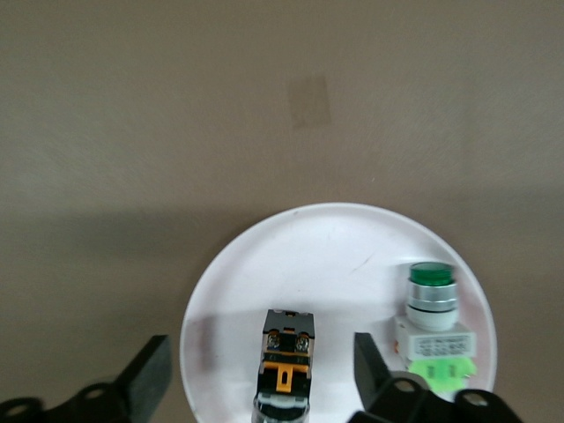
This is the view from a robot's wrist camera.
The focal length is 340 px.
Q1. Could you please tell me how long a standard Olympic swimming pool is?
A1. 50 metres

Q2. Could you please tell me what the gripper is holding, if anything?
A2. The gripper isn't holding anything.

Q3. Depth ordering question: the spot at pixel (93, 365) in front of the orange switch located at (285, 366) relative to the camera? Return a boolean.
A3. False

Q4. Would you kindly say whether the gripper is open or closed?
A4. It is open.

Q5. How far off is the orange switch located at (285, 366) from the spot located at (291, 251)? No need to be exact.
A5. 65 mm.

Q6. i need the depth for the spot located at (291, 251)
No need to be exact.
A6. 210 mm.

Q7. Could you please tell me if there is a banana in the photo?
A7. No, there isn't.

